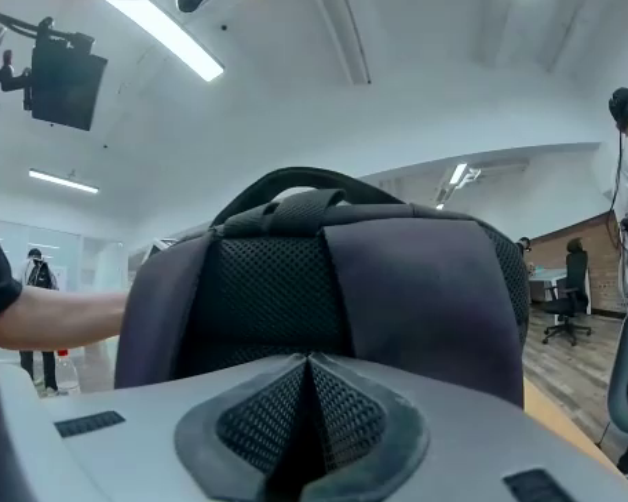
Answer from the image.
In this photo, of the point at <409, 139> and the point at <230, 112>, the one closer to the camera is the point at <409, 139>.
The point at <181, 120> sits 2.5 m from the camera.
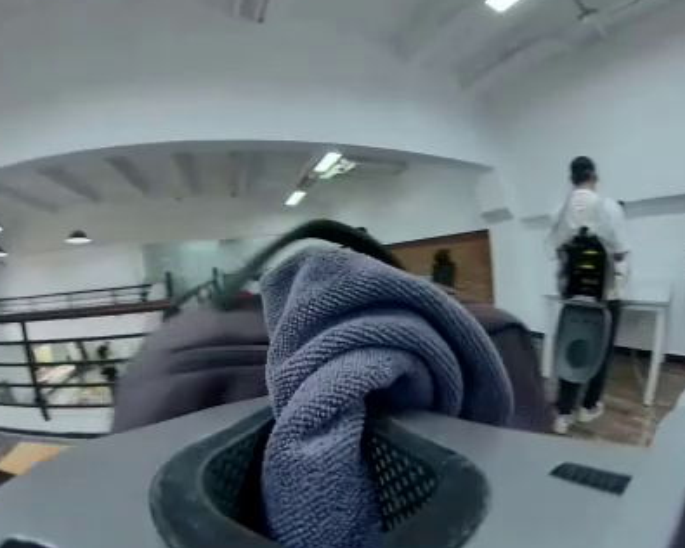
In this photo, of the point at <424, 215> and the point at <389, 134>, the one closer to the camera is the point at <389, 134>.
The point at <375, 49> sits 2.2 m from the camera.
